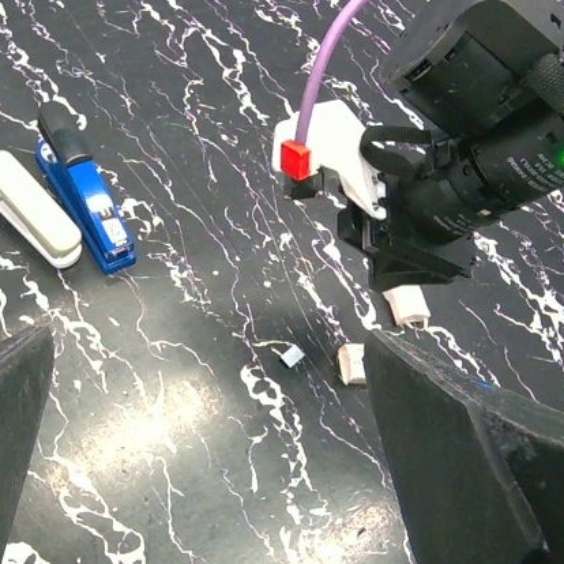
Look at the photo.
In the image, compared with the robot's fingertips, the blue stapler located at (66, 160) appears higher.
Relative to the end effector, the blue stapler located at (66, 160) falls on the left.
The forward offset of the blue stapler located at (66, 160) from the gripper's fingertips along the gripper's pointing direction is 28.0 centimeters.
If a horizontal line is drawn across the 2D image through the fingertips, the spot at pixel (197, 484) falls below it.
